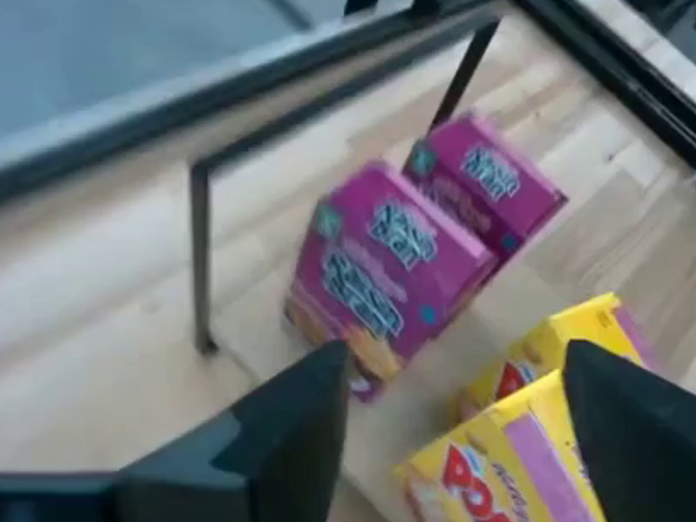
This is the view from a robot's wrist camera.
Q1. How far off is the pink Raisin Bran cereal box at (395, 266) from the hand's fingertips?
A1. Approx. 12.9 cm

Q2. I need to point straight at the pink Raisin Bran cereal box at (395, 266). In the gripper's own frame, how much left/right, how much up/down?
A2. Left 1.9 cm, down 2.3 cm

